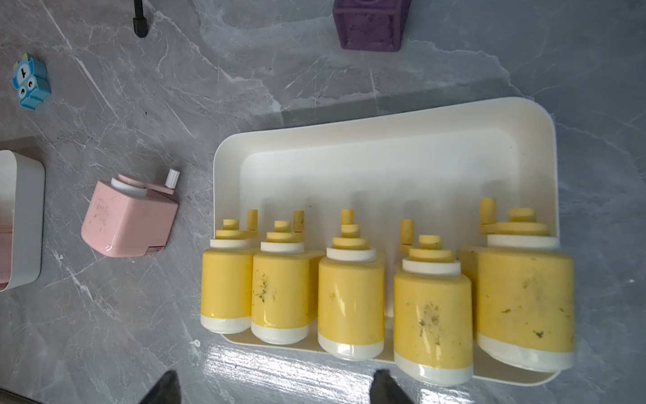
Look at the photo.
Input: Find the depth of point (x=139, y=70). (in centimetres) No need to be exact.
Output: around 37 centimetres
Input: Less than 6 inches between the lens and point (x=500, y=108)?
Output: nope
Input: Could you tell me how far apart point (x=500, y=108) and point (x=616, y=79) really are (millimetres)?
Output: around 90 millimetres
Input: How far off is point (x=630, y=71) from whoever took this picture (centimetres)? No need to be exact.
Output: around 27 centimetres
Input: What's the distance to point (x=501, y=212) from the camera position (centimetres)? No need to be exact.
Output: around 27 centimetres
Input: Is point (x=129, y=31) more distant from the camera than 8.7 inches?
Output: yep
